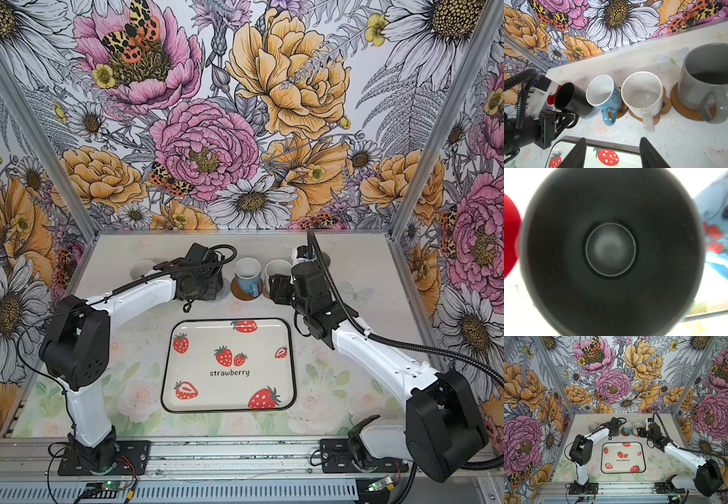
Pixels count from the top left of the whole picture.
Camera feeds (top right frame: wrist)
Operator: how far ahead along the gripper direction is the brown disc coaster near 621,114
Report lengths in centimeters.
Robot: 17.0 cm.
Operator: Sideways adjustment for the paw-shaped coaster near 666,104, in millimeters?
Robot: Right by 153 mm.
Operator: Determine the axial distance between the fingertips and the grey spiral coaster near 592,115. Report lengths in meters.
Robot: 0.209 m.
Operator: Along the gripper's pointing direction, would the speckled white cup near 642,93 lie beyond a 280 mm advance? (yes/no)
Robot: No.
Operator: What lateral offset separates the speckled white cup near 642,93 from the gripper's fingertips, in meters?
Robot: Right by 0.096 m.
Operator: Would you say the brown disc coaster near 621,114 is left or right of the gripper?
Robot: Right.
